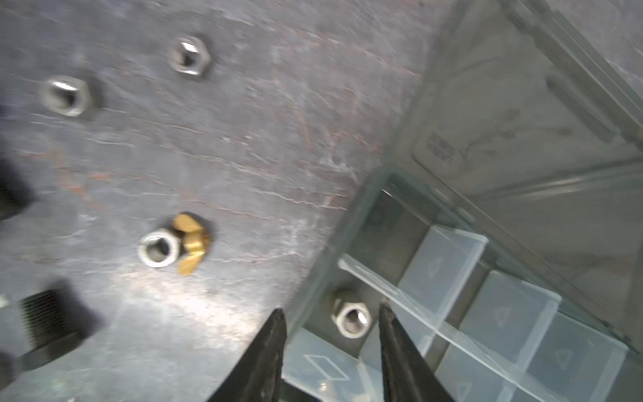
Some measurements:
Operator: Pulling a string tight with the brass wing nut at x=195, y=239 as the anchor and the silver nut at x=65, y=95 as the far end, which way does it stretch in the image, left or right?
Robot: left
Operator: After a vertical cut through the gripper's center, which piece, left or right, should I keep to hold on to the hex nut at x=159, y=245?
Robot: left
Operator: If you edit the photo so the silver nut at x=65, y=95 and the brass wing nut at x=195, y=239 trade places, would the silver nut at x=65, y=95 then be on the left or right of the brass wing nut at x=195, y=239?
Robot: right
Operator: Starting a slow upward pan at the bottom of the picture, which would a viewer see before the other: the silver nut at x=65, y=95 or the brass wing nut at x=195, y=239?
Robot: the brass wing nut
